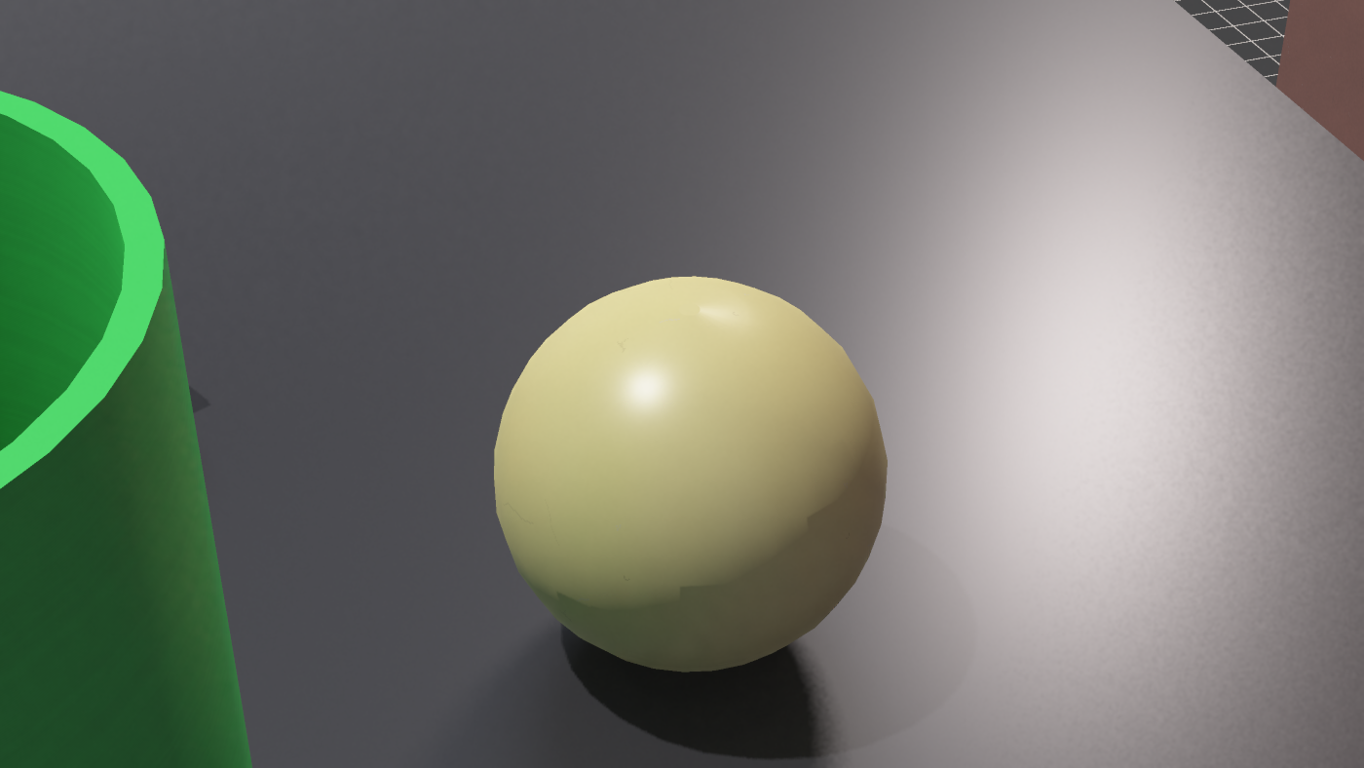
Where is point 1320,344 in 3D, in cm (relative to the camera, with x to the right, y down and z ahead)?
(9.3, -0.6, 32.5)

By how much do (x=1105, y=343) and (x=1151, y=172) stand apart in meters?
0.052

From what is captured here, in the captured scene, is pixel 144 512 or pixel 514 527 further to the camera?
pixel 514 527

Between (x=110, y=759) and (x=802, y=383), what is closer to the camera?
(x=110, y=759)

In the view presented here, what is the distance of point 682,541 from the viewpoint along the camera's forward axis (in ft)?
0.790

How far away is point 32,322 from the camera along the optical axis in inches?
7.98

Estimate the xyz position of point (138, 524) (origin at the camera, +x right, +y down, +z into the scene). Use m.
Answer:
(-0.040, 0.010, 0.164)

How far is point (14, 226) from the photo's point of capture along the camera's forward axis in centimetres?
19.7

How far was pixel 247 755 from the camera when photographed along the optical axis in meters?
0.202

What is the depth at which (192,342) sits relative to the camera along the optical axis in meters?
0.327

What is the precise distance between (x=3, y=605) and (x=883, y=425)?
0.175 meters

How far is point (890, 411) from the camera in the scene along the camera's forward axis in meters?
0.312

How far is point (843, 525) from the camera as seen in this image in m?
0.248

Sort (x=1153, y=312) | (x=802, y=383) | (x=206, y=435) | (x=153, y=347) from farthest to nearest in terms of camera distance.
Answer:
(x=1153, y=312), (x=206, y=435), (x=802, y=383), (x=153, y=347)

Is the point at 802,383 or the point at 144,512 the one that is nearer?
the point at 144,512

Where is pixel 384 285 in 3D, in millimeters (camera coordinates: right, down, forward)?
(-45, -15, 340)

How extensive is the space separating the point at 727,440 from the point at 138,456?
0.295 ft

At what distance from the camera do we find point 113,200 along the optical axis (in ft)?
0.582

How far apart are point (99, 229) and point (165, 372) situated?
23mm

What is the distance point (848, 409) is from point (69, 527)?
11.4cm

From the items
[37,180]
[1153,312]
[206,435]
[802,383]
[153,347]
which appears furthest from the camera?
[1153,312]

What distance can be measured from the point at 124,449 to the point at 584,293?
0.180 m

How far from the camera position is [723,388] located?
0.795 feet
